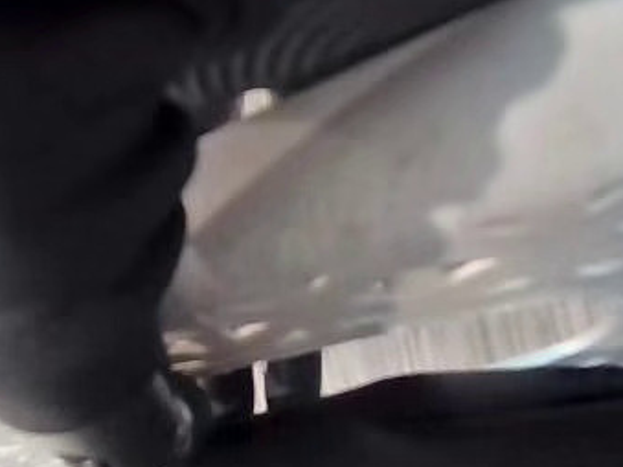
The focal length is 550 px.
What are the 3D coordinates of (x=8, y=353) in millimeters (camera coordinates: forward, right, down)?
(58, -34, 13)

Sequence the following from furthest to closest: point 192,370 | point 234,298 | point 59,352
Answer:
point 192,370 > point 234,298 > point 59,352

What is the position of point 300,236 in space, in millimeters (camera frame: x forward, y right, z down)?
(76, -2, 1)

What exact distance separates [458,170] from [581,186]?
0.014 m

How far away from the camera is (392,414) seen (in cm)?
11.5

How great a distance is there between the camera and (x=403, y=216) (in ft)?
0.239

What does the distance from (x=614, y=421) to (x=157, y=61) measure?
0.106m

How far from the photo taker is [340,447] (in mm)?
109

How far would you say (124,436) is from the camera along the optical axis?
3.25 inches

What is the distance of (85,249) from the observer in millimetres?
54

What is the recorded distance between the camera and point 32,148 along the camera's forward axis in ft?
0.144

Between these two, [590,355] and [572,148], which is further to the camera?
[590,355]

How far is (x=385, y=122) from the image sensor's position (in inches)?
2.69

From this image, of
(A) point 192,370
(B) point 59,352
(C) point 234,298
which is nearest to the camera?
(B) point 59,352

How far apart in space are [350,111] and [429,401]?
0.072 meters

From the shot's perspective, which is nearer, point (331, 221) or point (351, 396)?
point (331, 221)

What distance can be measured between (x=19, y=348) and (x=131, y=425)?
0.097 feet

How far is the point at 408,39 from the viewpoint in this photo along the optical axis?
0.067m

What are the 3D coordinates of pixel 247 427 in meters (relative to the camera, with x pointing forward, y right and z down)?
(0.117, -0.014, 0.043)

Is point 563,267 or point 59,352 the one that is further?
point 563,267

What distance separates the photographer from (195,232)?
0.247 feet
